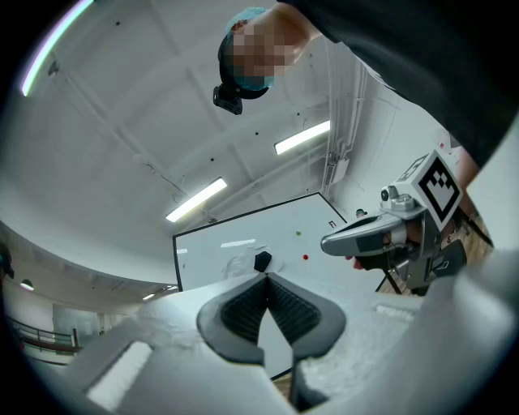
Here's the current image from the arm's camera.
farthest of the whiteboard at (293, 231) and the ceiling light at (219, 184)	ceiling light
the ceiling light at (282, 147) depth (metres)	1.96
